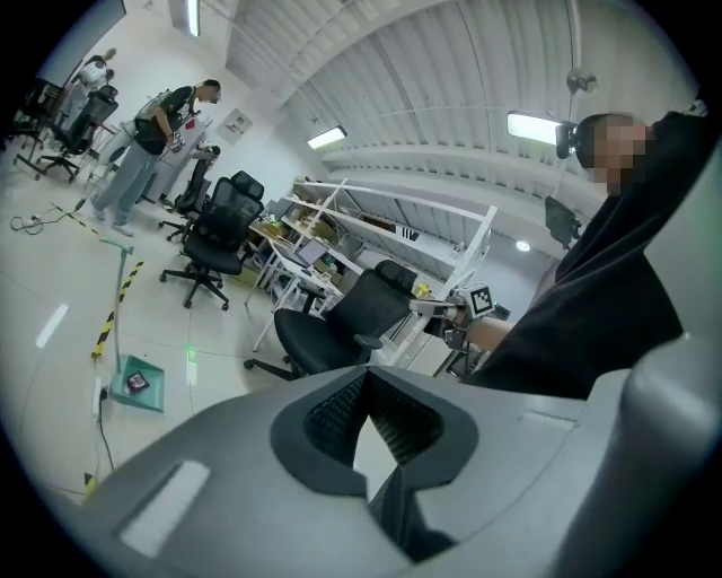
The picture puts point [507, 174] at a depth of 1.42 m.
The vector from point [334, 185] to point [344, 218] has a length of 0.87 m.
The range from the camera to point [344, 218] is 1.95 m.
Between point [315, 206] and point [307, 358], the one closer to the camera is point [307, 358].
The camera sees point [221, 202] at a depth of 1.21 m.
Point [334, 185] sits 2.37 m from the camera.
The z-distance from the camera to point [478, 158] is 1.41 m.
